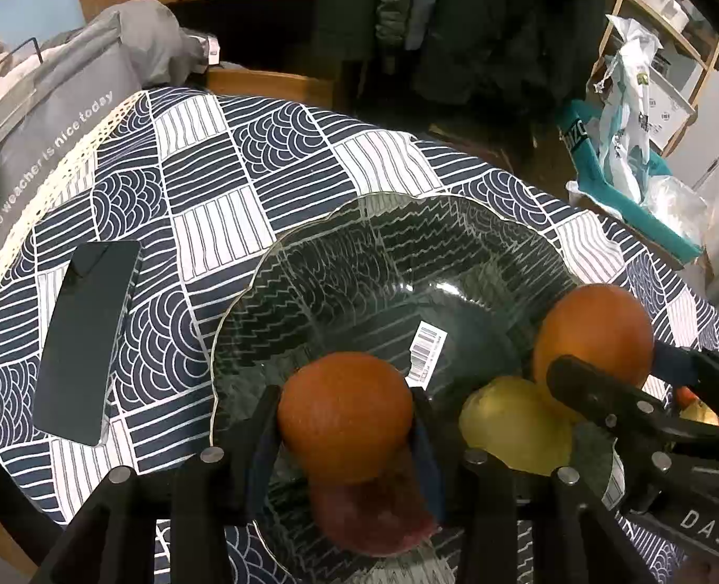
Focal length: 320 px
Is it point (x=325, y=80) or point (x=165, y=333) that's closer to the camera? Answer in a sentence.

Of point (x=325, y=80) and point (x=165, y=333), nearest the camera position is point (x=165, y=333).

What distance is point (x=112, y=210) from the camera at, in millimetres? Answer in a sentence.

Point (x=112, y=210) lies at roughly 215 mm from the camera.

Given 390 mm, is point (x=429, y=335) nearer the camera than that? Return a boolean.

true

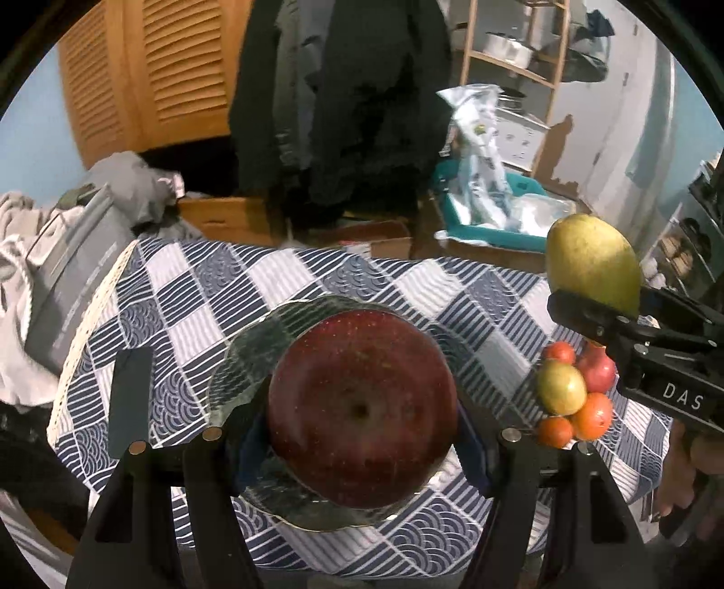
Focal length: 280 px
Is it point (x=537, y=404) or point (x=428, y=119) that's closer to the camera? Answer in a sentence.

Of point (x=537, y=404) and point (x=428, y=119), nearest the camera position is point (x=537, y=404).

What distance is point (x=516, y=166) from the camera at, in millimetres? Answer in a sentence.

Point (x=516, y=166) lies at roughly 669 mm from the camera.

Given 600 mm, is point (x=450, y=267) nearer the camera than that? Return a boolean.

true

